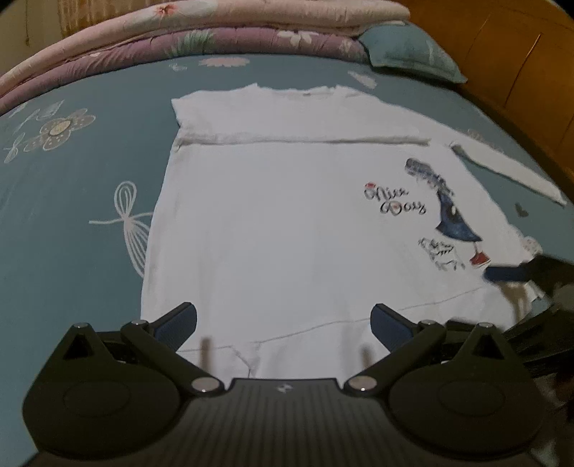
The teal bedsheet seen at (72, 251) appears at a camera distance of 20cm.
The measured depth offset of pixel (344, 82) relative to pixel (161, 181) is 31cm.
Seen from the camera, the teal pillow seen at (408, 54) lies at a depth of 69cm.
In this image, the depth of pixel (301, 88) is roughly 50cm.
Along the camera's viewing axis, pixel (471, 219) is 29cm out.
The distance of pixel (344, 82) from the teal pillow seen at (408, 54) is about 39cm.
